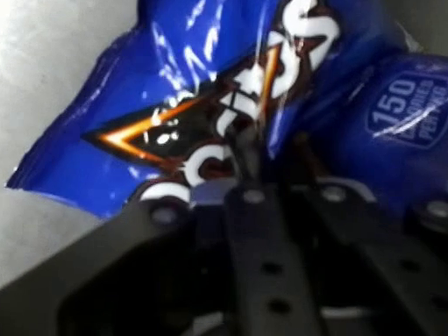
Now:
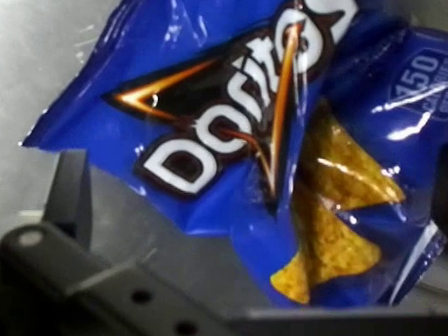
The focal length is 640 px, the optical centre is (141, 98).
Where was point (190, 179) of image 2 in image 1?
hidden
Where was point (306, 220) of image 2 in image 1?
hidden
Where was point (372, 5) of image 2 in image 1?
moved
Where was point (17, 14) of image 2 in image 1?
[63, 51]
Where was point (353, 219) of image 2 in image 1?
hidden
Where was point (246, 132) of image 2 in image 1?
moved
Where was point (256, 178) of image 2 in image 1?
hidden
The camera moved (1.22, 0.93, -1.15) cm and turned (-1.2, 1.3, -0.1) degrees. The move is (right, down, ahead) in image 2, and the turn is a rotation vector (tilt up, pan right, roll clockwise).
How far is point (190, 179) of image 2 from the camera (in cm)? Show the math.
Match in image 1: hidden, so can't triangulate
Depth ≈ 19.6 cm
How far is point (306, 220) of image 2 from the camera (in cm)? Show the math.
Match in image 1: hidden, so can't triangulate
Depth ≈ 18.9 cm
